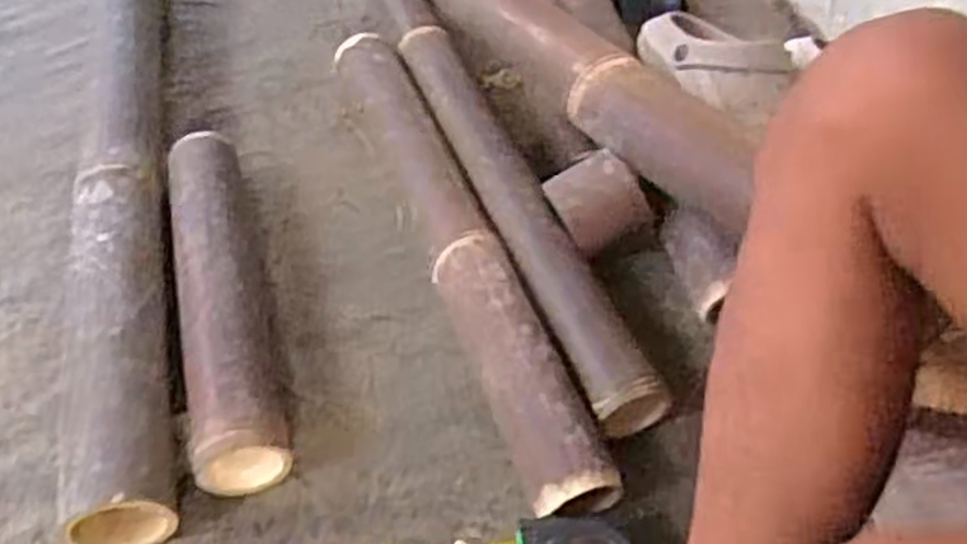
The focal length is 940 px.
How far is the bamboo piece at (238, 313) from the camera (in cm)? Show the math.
Opposite edges: (213, 131), (243, 496)
Actual size ≈ 31.1 cm
Apparent size = √((243 − 213)² + (496 − 131)²) = 366 px
Distance from the camera = focal length × actual size / apparent size = 940 × 31.1 / 366 = 79.9 cm
